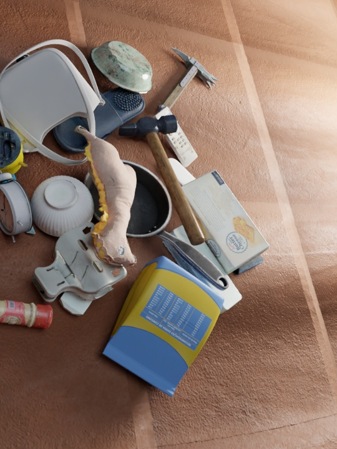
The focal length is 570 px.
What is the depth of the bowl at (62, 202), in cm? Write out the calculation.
Edges: (30, 206), (93, 206)
Real size across the view ≈ 11.5 cm
Size in pixels = 93 - 30 = 63 px
Distance from the camera = focal length * real size / size in pixels = 570 * 11.5 / 63 = 104.0 cm
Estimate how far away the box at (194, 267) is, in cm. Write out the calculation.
Edges: (165, 230), (233, 305)
Real size across the view ≈ 21.2 cm
Size in pixels = sqrt((233 - 165)^2 + (305 - 230)^2) = 101 px
Distance from the camera = focal length * real size / size in pixels = 570 * 21.2 / 101 = 119.6 cm
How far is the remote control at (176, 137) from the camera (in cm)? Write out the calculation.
Edges: (158, 105), (192, 162)
Real size across the view ≈ 15.0 cm
Size in pixels = sqrt((192 - 158)^2 + (162 - 105)^2) = 66 px
Distance from the camera = focal length * real size / size in pixels = 570 * 15.0 / 66 = 129.5 cm
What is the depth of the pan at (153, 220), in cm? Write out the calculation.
Edges: (92, 199), (227, 274)
Real size across the view ≈ 30.3 cm
Size in pixels = sqrt((227 - 92)^2 + (274 - 199)^2) = 154 px
Distance from the camera = focal length * real size / size in pixels = 570 * 30.3 / 154 = 112.1 cm
